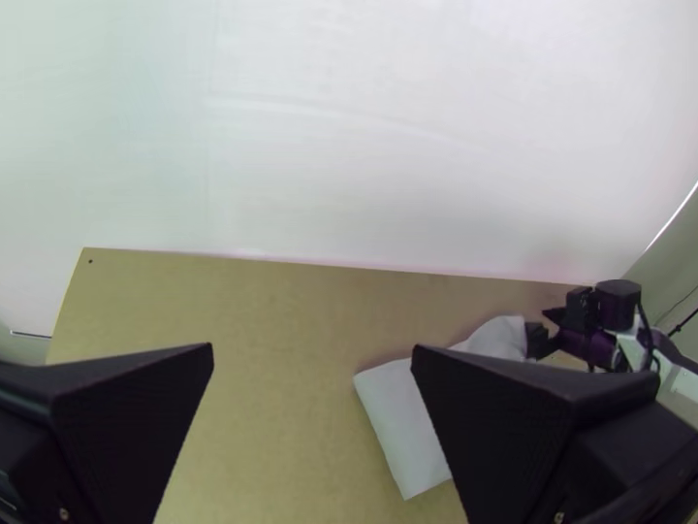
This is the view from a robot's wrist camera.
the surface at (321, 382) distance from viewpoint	401 mm
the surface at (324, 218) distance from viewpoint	474 mm
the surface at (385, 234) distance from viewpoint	522 mm
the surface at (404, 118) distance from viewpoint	374 mm
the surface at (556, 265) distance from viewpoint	709 mm
